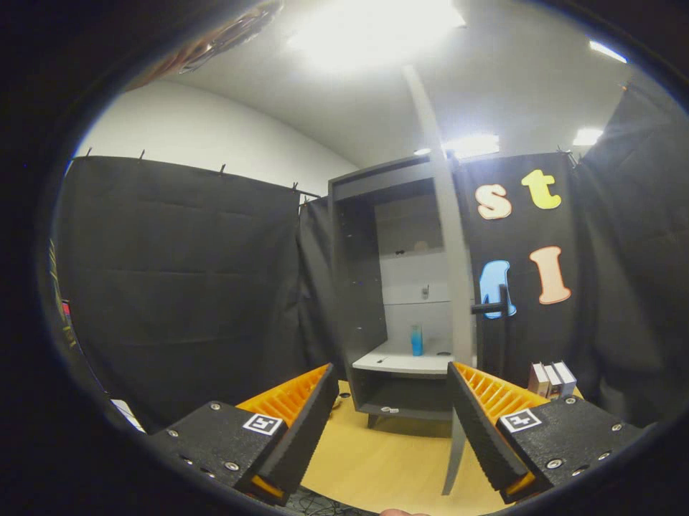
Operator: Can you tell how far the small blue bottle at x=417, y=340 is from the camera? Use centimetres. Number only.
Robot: 66.9
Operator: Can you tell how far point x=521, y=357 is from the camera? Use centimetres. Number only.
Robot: 75.2
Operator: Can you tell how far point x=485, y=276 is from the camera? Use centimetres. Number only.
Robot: 95.2
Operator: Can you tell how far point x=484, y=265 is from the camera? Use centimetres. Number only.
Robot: 96.1
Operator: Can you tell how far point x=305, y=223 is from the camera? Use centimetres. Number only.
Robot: 146.9
